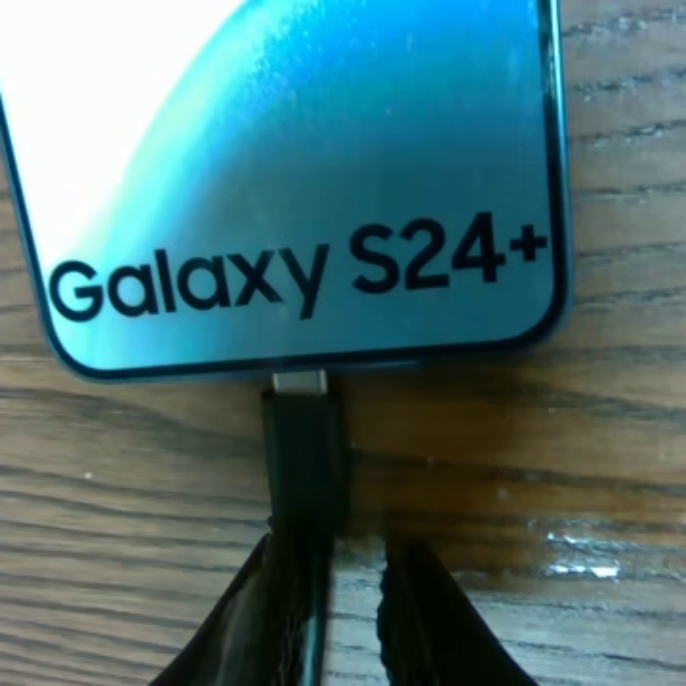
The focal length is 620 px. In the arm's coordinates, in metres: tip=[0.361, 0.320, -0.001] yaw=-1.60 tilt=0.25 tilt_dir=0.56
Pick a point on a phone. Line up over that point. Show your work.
Phone: pixel (286, 170)
Going straight down, the gripper lands at: (363, 549)
Error right in the image ≈ -0.009 m
Error up in the image ≈ 0.059 m
Image right, in the arm's axes = (cos(yaw), sin(yaw)) = (cos(-1.60), sin(-1.60)) = (-0.029, -1.000)
Image up, in the arm's axes = (-sin(yaw), cos(yaw)) = (1.000, -0.029)
Move = error right × image right + error up × image up = -0.009 × (-0.029, -1.000) + 0.059 × (1.000, -0.029) = (0.059, 0.007) m
New position = tip + move = (0.361, 0.320) + (0.059, 0.007) = (0.420, 0.327) m
Distance to move = √(0.059² + 0.007²) = 0.059 m
Already lined up (within 0.02 m)? 0.059 ≥ 0.02, so no
